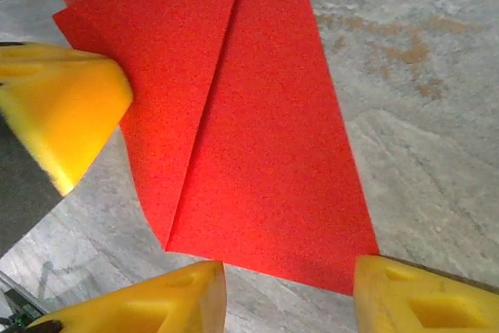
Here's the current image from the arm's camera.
Q: Determine the lateral and vertical displacement of the end effector required to align it with the red paper located at 244,170 in the end effector's frame.
A: 0.5 inches left and 0.5 inches up
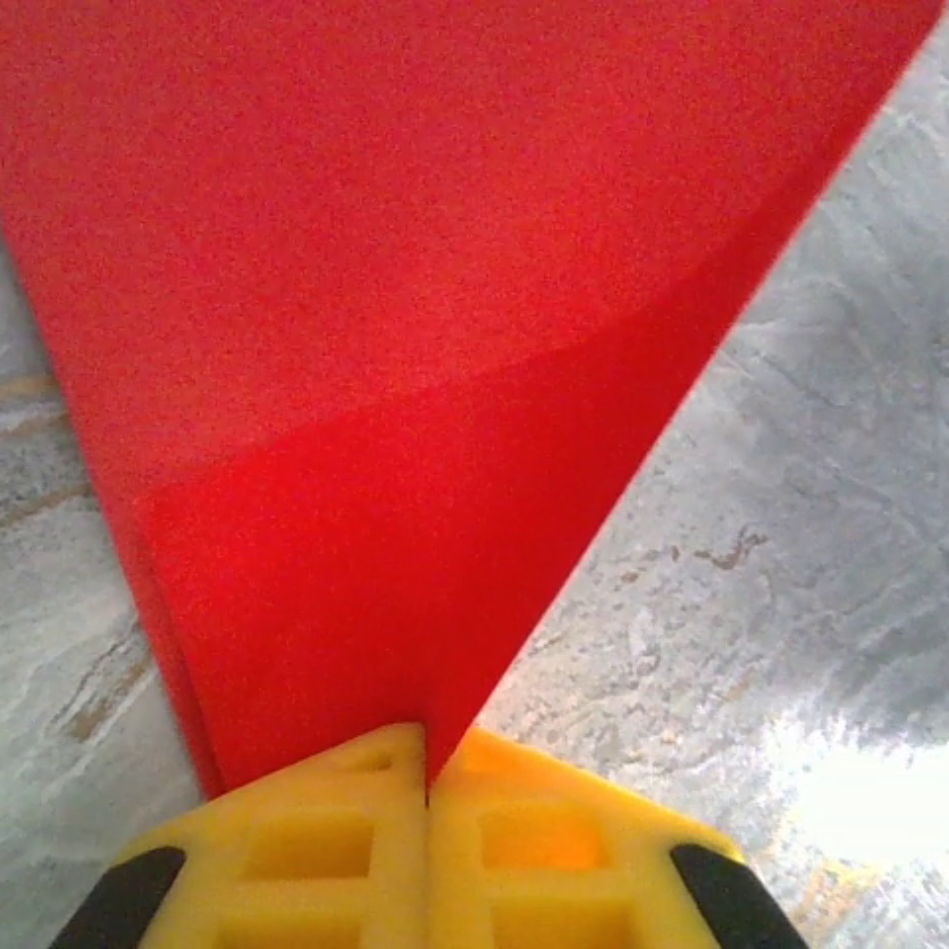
Q: Determine the lateral and vertical displacement of the end effector required to align it with the red paper sheet located at 386,275 in the end effector's frame.
A: 0.2 inches left and 2.1 inches up
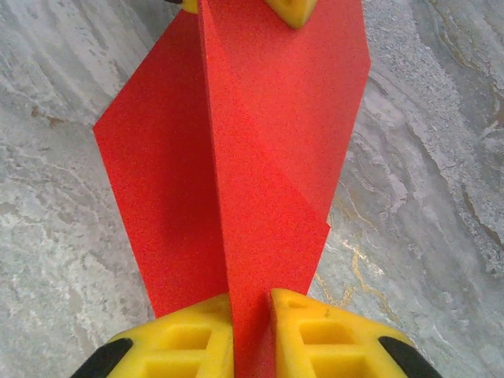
Q: Determine the lateral and vertical displacement of the end effector required to align it with the red paper located at 279,92 in the end effector's frame.
A: 0.3 inches right and 2.2 inches up
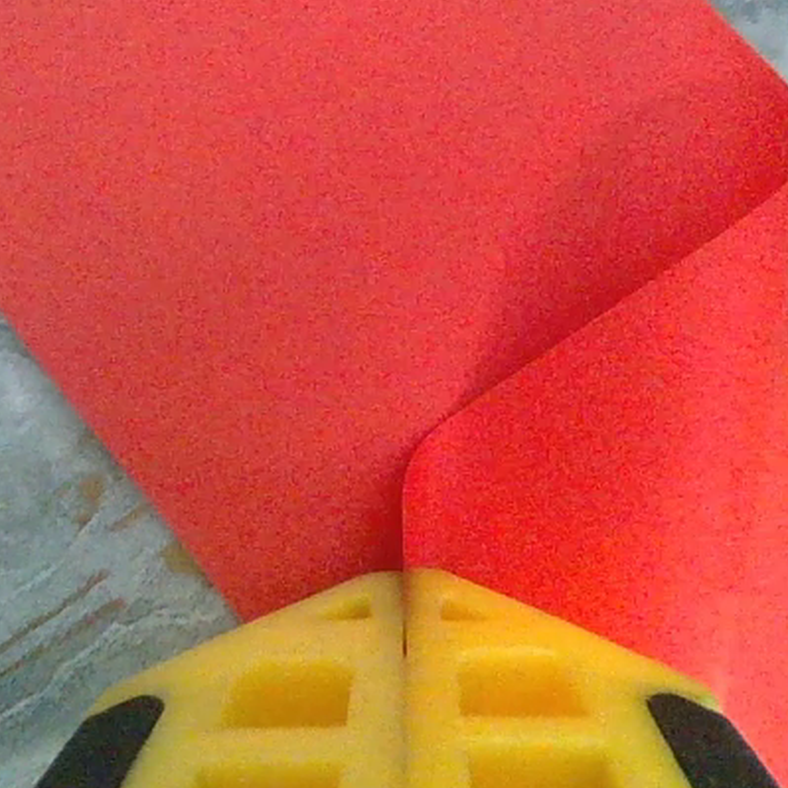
Q: Determine the lateral and vertical displacement of the end effector required to align it with the red sheet located at 307,141 in the end effector's frame.
A: 0.4 inches left and 2.0 inches up
